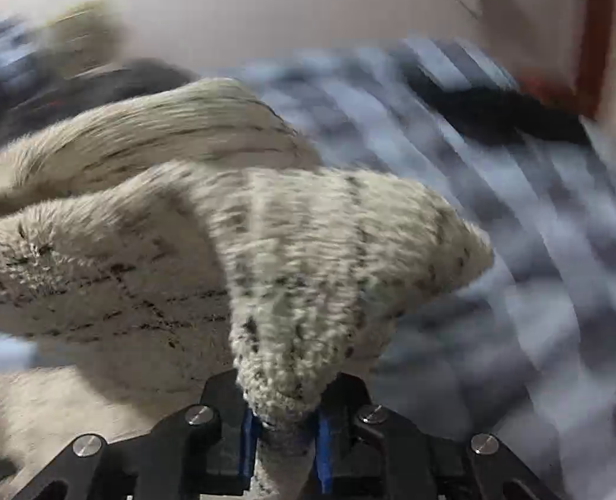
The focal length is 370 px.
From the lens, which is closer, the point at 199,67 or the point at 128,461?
the point at 128,461

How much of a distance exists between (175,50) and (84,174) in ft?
7.022

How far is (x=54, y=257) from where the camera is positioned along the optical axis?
103 mm

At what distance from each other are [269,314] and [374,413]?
0.035 meters

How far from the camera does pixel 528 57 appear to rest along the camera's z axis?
2057 mm

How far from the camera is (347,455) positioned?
0.073 m

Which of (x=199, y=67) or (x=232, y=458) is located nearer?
(x=232, y=458)

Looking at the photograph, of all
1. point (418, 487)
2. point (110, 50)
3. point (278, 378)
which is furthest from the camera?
point (110, 50)

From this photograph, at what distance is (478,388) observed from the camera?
1.041 ft

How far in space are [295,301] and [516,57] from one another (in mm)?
2840

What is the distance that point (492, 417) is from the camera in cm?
29.3

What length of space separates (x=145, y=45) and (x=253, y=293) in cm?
220.4

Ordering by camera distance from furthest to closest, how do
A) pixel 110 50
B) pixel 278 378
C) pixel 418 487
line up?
pixel 110 50 > pixel 278 378 > pixel 418 487

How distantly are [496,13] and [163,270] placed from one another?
267.4 cm

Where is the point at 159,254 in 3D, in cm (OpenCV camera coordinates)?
(-4.6, 0.1, 10.7)

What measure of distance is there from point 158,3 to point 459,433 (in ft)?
7.308

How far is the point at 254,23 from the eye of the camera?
1826 mm

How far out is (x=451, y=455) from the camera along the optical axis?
7.0 cm

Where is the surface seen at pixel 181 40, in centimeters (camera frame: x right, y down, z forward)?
(-70.6, -120.4, 177.4)

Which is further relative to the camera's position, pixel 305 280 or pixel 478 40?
pixel 478 40

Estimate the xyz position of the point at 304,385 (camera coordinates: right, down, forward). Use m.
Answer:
(-0.001, 0.031, 0.081)

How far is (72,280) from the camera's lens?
10.9 centimetres

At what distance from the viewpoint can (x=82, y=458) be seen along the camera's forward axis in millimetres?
58
